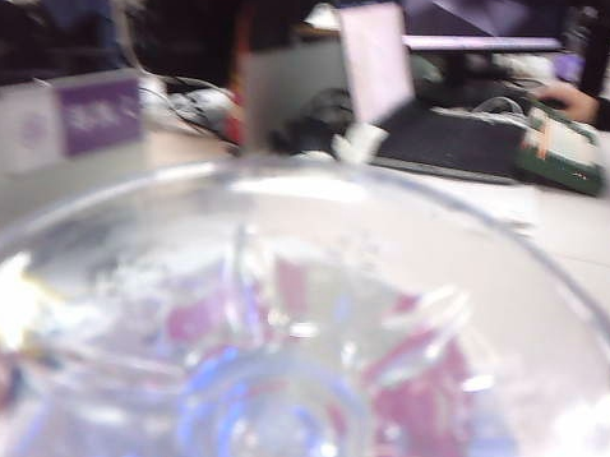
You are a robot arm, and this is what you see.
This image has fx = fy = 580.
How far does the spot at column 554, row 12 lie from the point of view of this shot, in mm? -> Estimated at 1435 mm.
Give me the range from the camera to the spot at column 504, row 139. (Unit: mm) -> It's roughly 991 mm from the lens.
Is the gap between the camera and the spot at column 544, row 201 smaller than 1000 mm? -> Yes
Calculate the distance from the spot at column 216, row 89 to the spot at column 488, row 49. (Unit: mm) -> Best guess: 673 mm.
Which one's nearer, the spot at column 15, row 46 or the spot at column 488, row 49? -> The spot at column 488, row 49, by the look of it.
